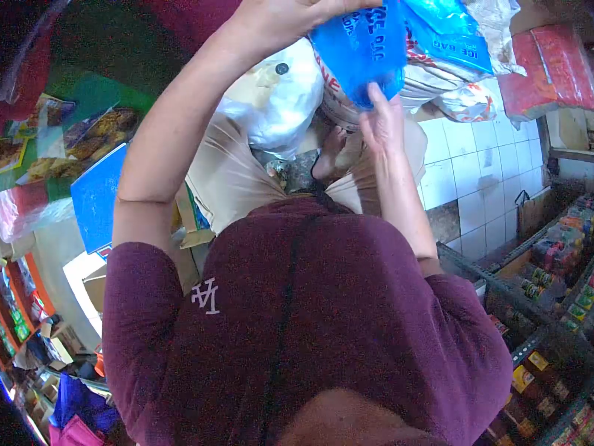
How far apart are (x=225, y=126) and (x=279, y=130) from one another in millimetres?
148

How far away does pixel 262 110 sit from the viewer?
493 mm

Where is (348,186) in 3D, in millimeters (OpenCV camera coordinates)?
(110, -78, 479)

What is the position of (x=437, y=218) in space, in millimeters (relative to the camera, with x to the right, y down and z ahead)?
(651, -27, 925)

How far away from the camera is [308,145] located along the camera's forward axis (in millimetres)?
822

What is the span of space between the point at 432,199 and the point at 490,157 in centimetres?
47.3

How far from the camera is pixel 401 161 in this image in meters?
0.31

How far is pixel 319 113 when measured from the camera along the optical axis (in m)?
0.73

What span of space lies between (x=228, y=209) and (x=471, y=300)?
451mm

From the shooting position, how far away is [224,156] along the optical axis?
42.0 cm

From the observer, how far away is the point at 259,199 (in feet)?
1.53

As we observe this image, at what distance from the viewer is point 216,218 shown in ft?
1.47

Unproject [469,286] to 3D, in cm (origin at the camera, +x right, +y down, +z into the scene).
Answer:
(23.1, 8.6, 23.5)

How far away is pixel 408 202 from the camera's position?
31.9 cm

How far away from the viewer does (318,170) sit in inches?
30.30
